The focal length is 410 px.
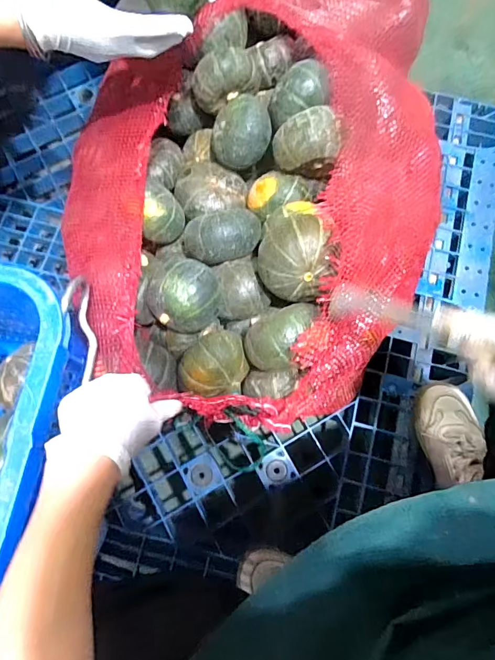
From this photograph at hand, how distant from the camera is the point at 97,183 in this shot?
1.746 ft

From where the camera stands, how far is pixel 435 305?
2.256ft

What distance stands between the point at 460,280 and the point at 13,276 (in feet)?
2.18

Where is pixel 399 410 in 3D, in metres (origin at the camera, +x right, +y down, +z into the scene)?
(0.245, 0.130, 0.656)

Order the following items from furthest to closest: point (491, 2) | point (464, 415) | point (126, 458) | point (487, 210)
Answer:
point (491, 2)
point (487, 210)
point (464, 415)
point (126, 458)

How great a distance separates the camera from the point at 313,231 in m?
0.44

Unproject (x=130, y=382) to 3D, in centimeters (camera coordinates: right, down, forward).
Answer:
(-10.6, 4.8, 36.8)

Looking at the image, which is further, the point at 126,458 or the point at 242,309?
the point at 242,309

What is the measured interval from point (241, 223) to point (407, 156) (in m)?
0.23

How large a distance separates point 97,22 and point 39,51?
0.07m

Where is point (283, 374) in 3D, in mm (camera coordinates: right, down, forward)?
(46, 55, 507)

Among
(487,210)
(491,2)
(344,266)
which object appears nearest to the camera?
(344,266)

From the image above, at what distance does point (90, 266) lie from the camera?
1.644ft

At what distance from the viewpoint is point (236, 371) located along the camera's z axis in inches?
19.07

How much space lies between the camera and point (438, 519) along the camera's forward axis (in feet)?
1.16

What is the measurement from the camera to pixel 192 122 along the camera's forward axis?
1.984 feet

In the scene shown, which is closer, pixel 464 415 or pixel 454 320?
pixel 454 320

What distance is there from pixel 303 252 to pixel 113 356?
9.55 inches

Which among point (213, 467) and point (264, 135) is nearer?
point (264, 135)

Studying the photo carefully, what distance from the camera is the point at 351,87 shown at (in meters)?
0.50

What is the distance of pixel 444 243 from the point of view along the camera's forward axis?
0.72 m

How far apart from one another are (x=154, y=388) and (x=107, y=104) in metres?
0.40

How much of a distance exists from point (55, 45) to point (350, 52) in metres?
0.35
